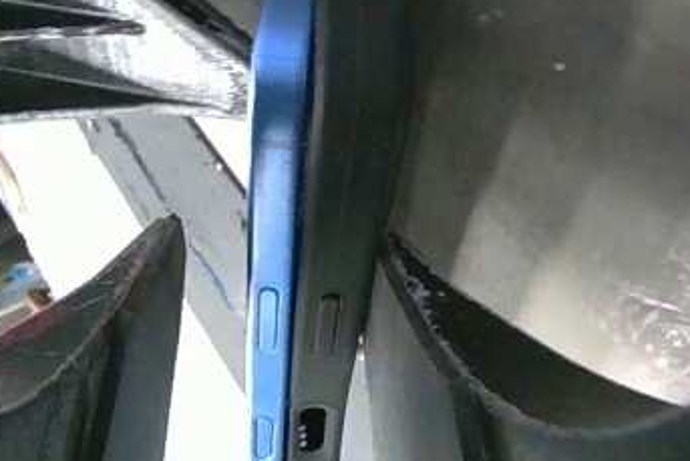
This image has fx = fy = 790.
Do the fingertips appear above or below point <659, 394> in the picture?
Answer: above
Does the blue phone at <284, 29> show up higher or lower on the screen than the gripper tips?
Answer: higher
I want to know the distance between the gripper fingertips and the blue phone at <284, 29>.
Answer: 51 millimetres
